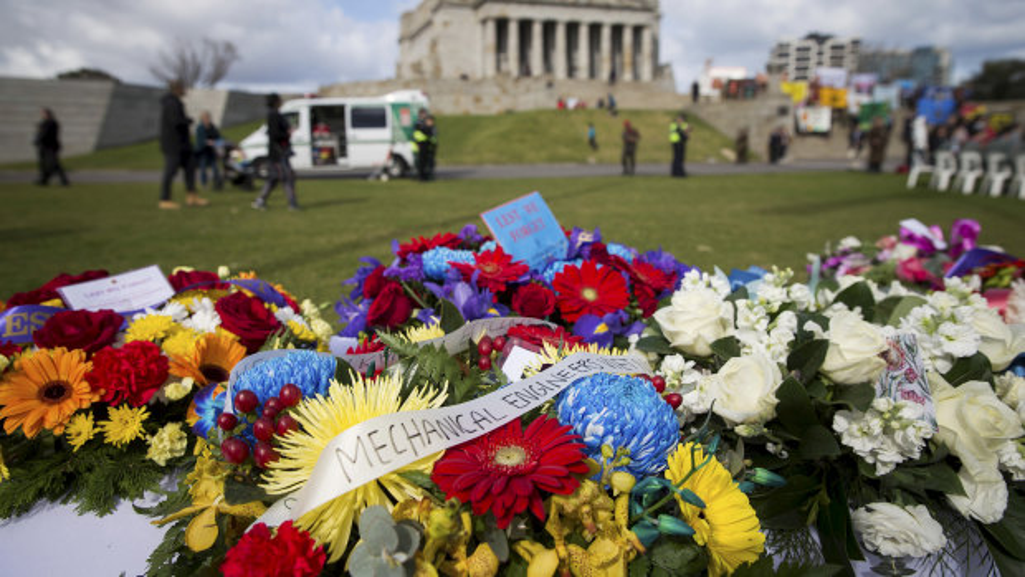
Q: Work out how far the carnation at pixel (898, 529) is from the blue card at pixel (528, 230).
A: Just about 20.3 inches.
Q: Give the depth of point (108, 467) relative to the camera.
A: Roughly 23.4 inches from the viewpoint.
Q: Which sits further from the lens, the floral arrangement at pixel (921, 258) or the handwritten note at pixel (119, 291)?
A: Probably the floral arrangement.
Q: What depth would a depth sensor at the camera report for the blue card?
A: Estimated at 34.3 inches.
Q: please estimate depth for the carnation at pixel (898, 529)
A: Looks like 19.7 inches.
Q: So how far away from us is point (118, 384) in this picture?
A: Approximately 24.1 inches.
